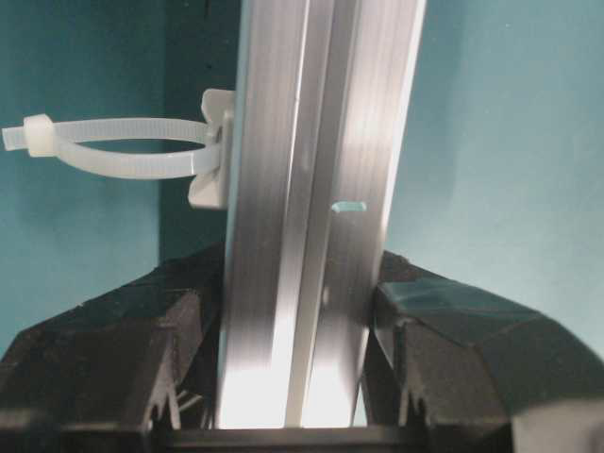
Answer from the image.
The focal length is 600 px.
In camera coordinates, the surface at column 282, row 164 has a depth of 11 cm.
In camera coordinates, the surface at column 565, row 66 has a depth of 16 cm.
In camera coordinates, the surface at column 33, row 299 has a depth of 18 cm.
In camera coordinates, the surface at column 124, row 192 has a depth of 17 cm.
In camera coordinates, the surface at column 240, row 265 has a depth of 12 cm.
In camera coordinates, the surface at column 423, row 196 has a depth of 17 cm.
